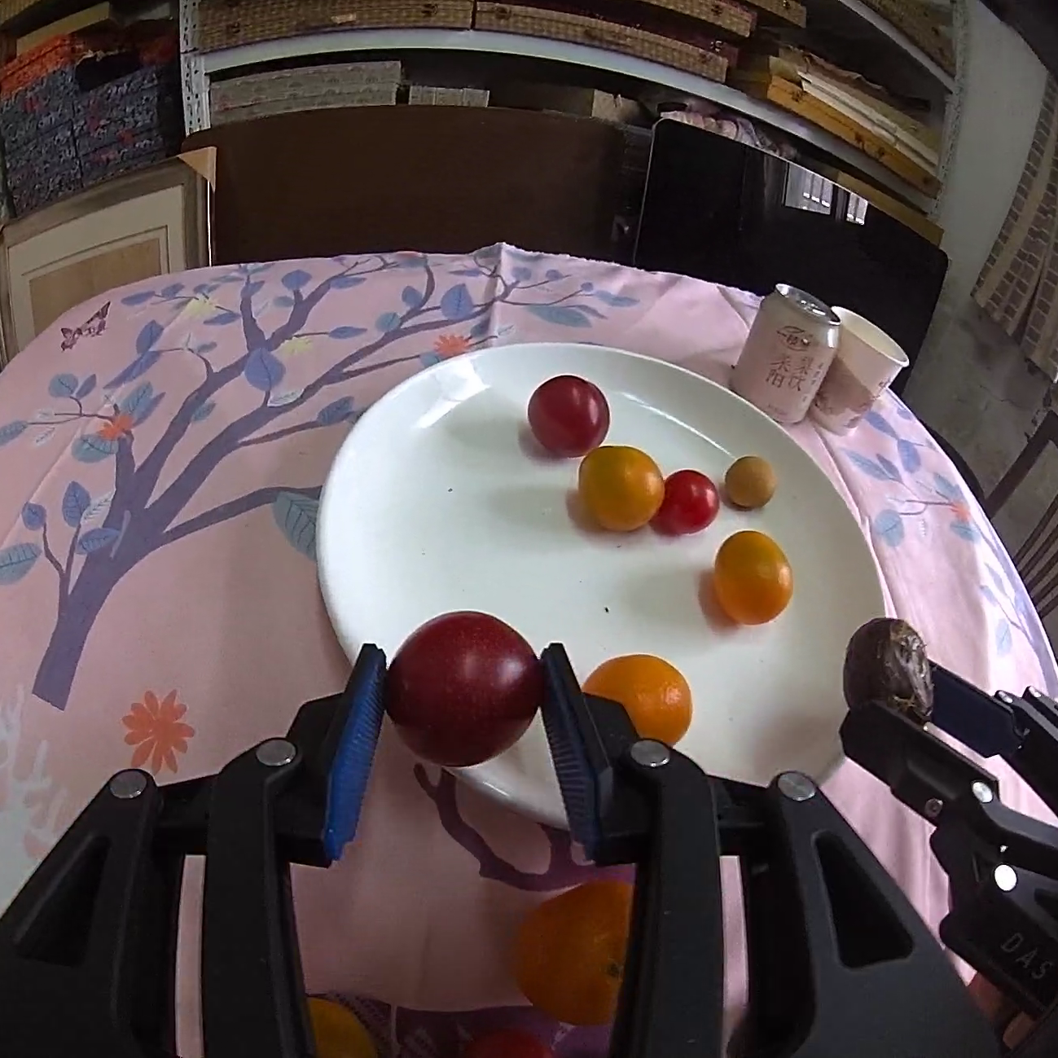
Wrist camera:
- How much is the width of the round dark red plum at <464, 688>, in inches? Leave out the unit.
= 1.5
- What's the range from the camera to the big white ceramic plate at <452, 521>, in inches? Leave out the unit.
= 8.6
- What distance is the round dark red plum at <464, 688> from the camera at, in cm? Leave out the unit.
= 10.7
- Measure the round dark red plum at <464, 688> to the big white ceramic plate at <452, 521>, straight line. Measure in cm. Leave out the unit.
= 12.0
